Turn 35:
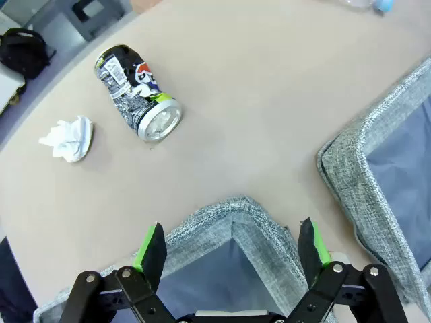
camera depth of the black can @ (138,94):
23.1 cm
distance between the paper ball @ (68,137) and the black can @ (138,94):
10.6 cm
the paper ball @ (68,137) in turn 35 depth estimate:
25.0 cm
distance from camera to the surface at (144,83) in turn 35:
23.9 cm
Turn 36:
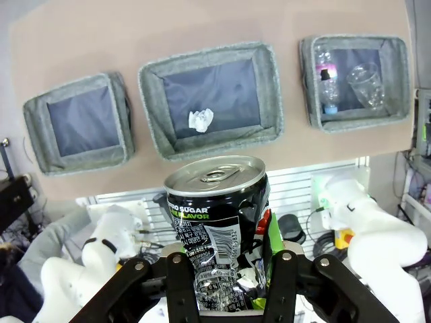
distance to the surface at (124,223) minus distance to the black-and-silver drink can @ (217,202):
68.0 cm
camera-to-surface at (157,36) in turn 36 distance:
50.7 cm
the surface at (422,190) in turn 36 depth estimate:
166.3 cm
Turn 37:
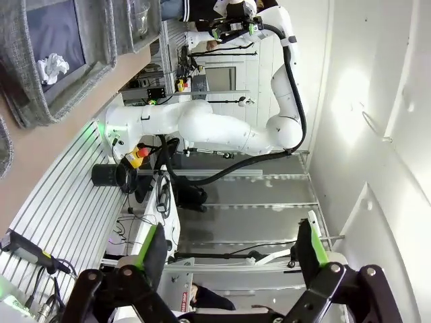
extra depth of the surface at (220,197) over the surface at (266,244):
67.7 cm
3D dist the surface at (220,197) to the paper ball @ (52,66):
354.4 cm
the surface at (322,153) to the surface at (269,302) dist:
231.9 cm
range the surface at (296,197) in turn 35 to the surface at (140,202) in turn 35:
16.5 cm
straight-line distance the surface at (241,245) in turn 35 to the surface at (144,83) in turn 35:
19.2 cm
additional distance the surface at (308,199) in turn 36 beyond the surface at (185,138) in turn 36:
23.9 cm
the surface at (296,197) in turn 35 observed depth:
23.0 cm
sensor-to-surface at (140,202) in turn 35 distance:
25.6 cm
